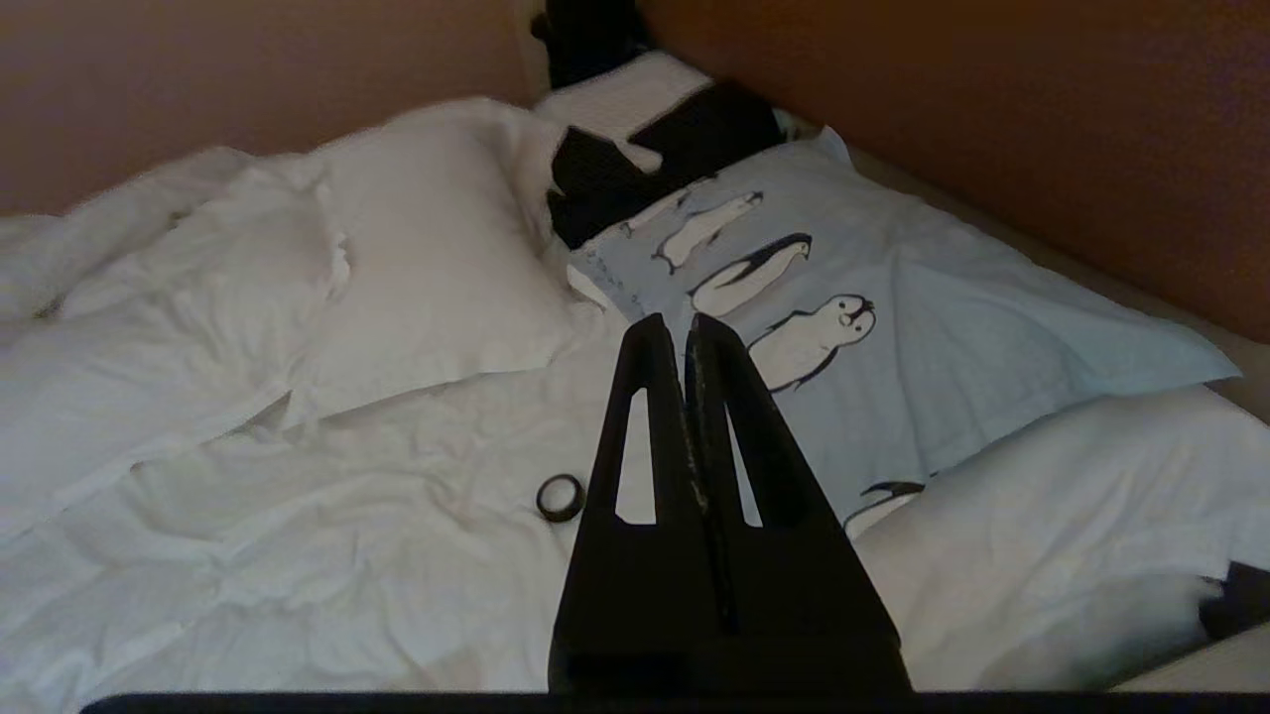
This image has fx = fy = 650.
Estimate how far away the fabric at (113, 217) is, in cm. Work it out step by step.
Physical size ≈ 13.7 cm
Endpoints: (99, 194), (133, 249)
Size in pixels = √((133 - 99)² + (249 - 194)²) = 65 px
Depth = focal length × physical size / size in pixels = 650 × 13.7 / 65 = 137.0 cm
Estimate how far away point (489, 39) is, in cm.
217.9
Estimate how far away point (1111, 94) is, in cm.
57.7
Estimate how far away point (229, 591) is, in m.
0.775
